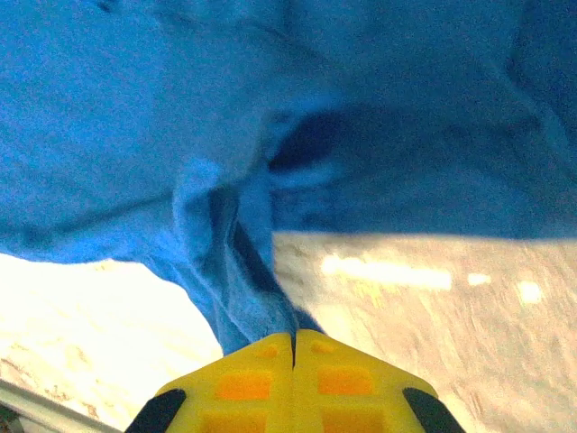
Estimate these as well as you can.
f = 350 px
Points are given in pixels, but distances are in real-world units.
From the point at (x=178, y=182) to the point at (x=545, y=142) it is 15.0 centimeters.
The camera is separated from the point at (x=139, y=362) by 25.7 centimeters.
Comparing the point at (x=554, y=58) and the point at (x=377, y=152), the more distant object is the point at (x=377, y=152).
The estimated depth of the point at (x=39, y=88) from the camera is 18.8 centimeters.
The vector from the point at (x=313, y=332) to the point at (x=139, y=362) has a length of 21.7 centimeters.
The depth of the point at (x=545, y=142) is 11.4 centimeters.
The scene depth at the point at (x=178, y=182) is 17.2 centimeters.
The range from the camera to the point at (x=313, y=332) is 9.1 centimeters.
